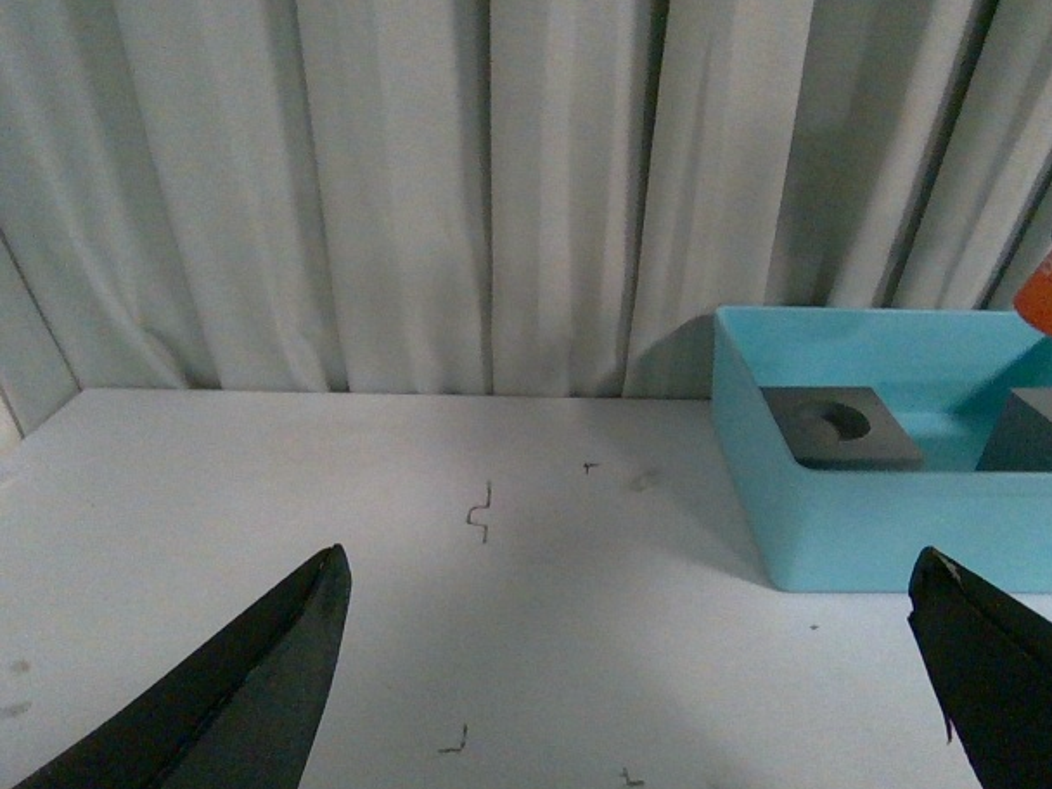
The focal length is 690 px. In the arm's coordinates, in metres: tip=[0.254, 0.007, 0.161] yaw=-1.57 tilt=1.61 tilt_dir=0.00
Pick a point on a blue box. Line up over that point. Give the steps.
Blue box: at (836, 530)
Going straight down, the gripper lands: below the image
Error right in the image ≈ 0.169 m
Error up in the image ≈ 0.249 m
Image right, in the arm's axes = (cos(yaw), sin(yaw)) = (cos(-1.57), sin(-1.57)) = (0.001, -1.000)
Image up, in the arm's axes = (-sin(yaw), cos(yaw)) = (1.000, 0.001)
Move = error right * image right + error up * image up = 0.169 * (0.001, -1.000) + 0.249 * (1.000, 0.001) = (0.249, -0.169) m
Target = tip + move = (0.254, 0.007) + (0.249, -0.169) = (0.503, -0.162) m
Distance to move = sqrt(0.249^2 + (-0.169)^2) = 0.301 m
Lined up before moving (within 0.02 m)? 0.301 >= 0.02, so no
